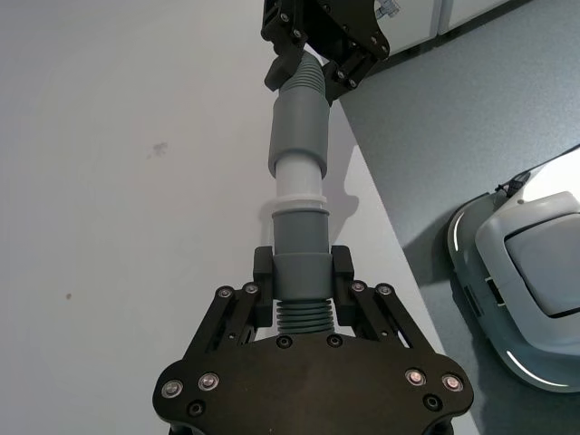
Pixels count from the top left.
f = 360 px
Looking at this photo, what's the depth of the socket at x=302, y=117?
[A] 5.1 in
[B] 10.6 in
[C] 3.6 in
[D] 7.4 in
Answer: [D] 7.4 in
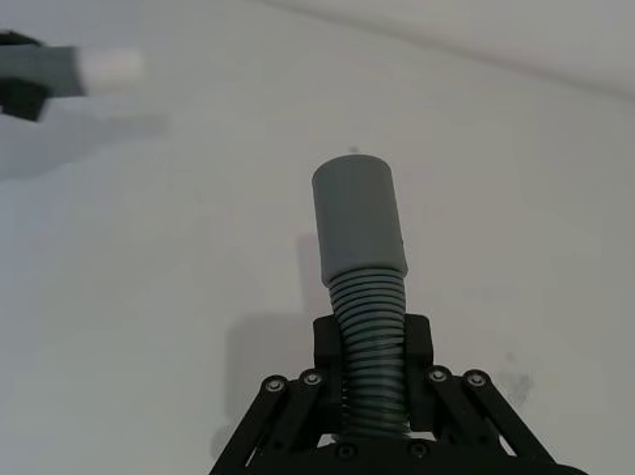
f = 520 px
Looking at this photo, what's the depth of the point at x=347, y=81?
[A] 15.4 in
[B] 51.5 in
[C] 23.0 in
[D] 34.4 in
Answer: [A] 15.4 in
